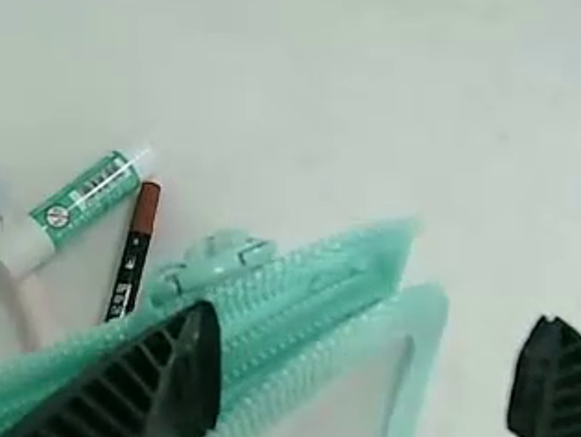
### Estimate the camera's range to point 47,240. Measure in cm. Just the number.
33.2

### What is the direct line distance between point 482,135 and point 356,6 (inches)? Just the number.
3.3

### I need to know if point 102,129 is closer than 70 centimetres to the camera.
yes

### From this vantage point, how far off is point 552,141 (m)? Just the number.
0.352

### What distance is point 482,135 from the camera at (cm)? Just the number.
35.5

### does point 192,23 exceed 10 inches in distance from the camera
yes

